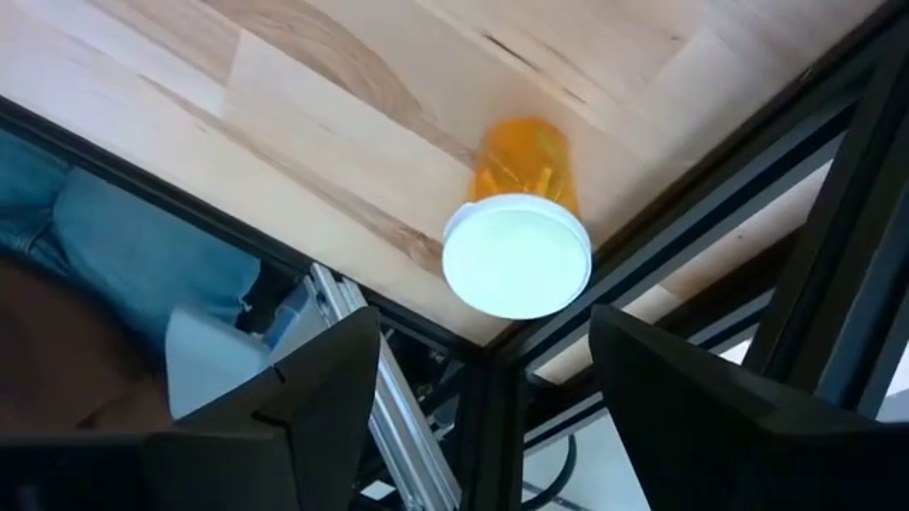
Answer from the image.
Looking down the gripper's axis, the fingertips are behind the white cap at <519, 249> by 0.035 m.
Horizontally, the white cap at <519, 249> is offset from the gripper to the right.
